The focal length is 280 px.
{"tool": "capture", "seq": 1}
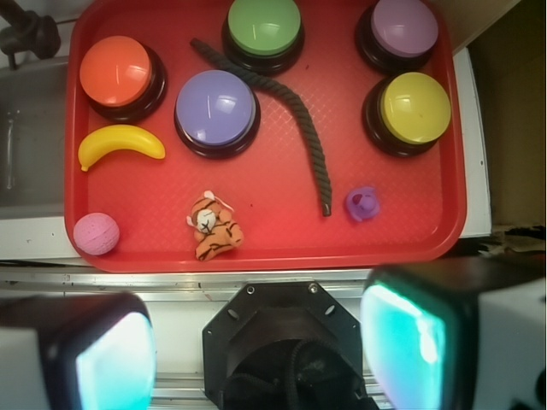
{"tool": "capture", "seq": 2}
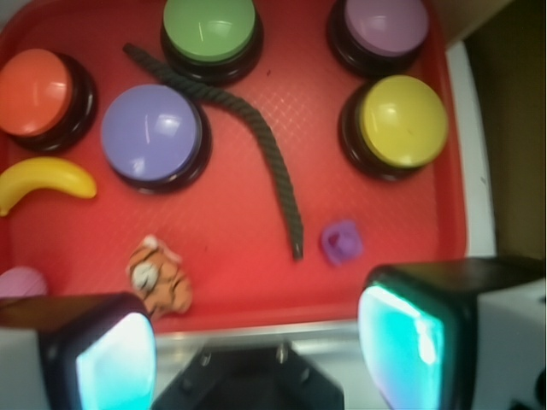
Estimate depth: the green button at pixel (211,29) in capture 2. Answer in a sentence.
The distance between the lens and the green button at pixel (211,29) in capture 2 is 21.6 centimeters.
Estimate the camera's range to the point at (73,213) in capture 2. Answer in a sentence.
The camera's distance to the point at (73,213) in capture 2 comes out to 23.7 centimeters.
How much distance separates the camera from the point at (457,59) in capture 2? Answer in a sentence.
The point at (457,59) in capture 2 sits 26.2 centimeters from the camera.
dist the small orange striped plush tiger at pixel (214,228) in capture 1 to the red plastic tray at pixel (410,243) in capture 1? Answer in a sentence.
The Euclidean distance from the small orange striped plush tiger at pixel (214,228) in capture 1 to the red plastic tray at pixel (410,243) in capture 1 measures 21.0 centimeters.
